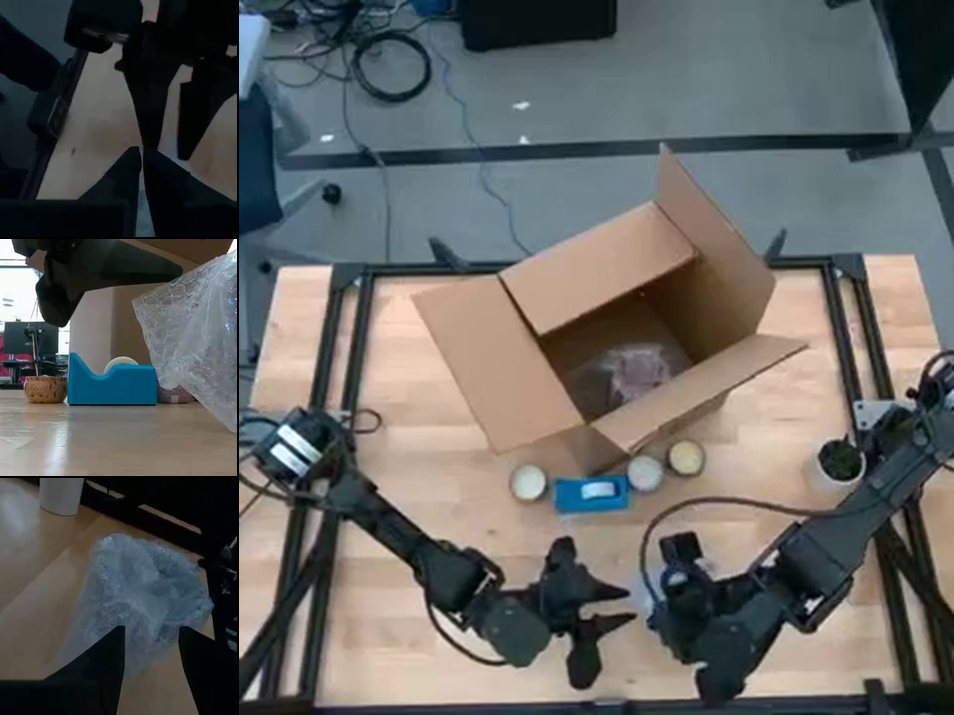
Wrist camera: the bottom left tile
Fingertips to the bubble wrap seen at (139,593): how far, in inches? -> around 2.1 inches
